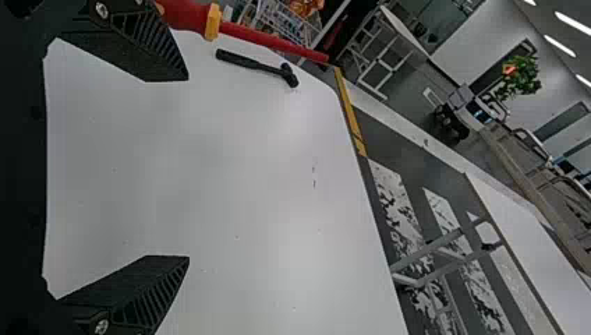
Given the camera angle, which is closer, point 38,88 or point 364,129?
point 38,88

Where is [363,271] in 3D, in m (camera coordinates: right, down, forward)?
(0.097, 0.163, 0.467)

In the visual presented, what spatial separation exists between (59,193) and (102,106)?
135 millimetres

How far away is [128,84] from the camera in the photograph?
424mm

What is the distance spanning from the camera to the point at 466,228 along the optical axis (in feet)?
4.33

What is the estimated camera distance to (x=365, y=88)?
3757 mm

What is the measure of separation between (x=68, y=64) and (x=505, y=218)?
1.35 metres

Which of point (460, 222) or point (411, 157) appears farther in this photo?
point (411, 157)

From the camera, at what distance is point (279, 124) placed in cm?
59.4

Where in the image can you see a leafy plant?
(519, 77)

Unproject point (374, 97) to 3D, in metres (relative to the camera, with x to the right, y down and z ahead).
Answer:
(0.925, -0.864, 3.784)

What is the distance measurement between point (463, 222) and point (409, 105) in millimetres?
2237

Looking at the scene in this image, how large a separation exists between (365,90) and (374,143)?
1.18 m

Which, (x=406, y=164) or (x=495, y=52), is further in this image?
(x=495, y=52)

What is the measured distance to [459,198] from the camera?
328.9 centimetres

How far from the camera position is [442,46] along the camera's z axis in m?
8.46

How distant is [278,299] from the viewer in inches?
13.78

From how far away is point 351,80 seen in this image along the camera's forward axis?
3.70 metres
